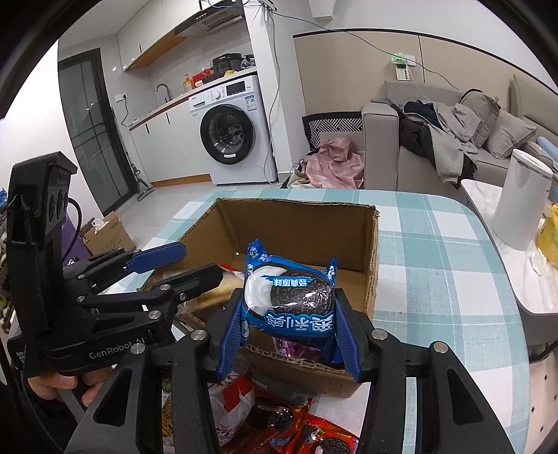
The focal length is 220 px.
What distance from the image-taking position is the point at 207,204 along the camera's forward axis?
0.554m

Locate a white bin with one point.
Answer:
(523, 199)

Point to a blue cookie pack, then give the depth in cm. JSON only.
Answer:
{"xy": [289, 293], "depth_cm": 10.6}

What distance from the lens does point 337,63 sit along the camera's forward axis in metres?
1.380

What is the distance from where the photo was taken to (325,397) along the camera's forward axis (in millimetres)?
171

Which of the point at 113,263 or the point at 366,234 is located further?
the point at 366,234

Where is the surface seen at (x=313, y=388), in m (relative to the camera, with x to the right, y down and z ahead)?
(0.022, 0.133, 0.161)

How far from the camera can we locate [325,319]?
0.100 metres

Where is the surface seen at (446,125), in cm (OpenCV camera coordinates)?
(97.4, -71.9, 90.8)

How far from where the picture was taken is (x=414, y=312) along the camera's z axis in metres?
0.223

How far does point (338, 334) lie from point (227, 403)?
0.092m

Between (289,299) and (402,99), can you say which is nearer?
(289,299)

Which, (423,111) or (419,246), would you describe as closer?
(419,246)

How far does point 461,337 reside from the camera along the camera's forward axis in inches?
6.89

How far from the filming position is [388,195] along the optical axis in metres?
0.434

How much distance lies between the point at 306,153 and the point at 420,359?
2.026m

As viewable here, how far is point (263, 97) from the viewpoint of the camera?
52.76 inches

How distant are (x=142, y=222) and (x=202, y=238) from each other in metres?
2.054

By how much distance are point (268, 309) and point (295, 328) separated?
0.017m
